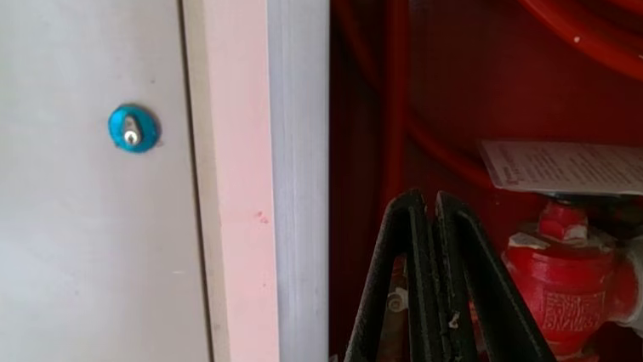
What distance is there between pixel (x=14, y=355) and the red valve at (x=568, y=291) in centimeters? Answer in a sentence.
They're about 64.8 cm apart.
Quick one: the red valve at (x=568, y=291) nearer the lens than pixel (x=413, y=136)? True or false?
true
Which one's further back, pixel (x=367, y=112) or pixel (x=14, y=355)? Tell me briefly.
Pixel (x=14, y=355).
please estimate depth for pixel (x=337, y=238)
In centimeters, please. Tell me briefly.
Depth: 54.4 cm.
